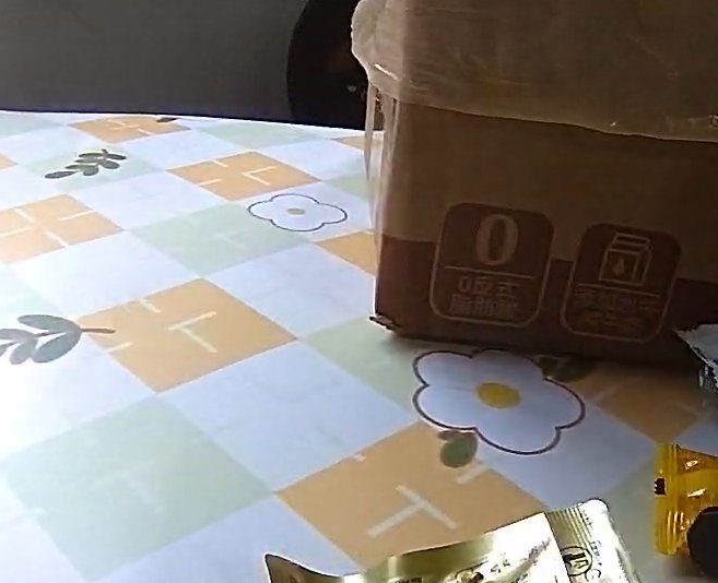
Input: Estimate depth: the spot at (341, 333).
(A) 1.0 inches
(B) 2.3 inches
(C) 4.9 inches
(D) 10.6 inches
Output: D
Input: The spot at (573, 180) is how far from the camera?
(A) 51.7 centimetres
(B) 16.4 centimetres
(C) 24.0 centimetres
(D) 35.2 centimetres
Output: C
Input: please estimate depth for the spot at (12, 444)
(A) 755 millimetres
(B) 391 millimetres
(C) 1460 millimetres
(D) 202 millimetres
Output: D
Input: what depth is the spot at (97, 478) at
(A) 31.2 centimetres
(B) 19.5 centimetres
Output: B
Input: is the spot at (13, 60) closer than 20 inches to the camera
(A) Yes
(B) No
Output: B
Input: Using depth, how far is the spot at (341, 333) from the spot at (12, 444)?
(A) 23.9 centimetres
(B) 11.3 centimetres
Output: B
